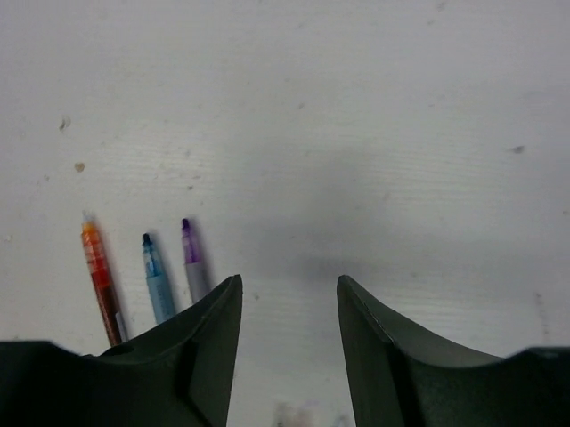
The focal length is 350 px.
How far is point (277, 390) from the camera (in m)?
0.209
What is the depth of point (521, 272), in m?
0.184
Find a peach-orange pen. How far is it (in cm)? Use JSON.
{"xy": [105, 294], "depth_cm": 20.9}
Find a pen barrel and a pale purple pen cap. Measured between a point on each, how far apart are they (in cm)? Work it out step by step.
Pen barrel: pixel (161, 295), depth ≈ 20.3 cm
Pale purple pen cap: pixel (192, 257), depth ≈ 20.0 cm
Difference across the image ≈ 2.9 cm
Depth difference = 20.3 − 20.0 = 0.3 cm
Total distance = √(difference across the image² + depth difference²) = √(2.9² + 0.3²) = 2.9 cm
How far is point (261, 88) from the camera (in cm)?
19.0
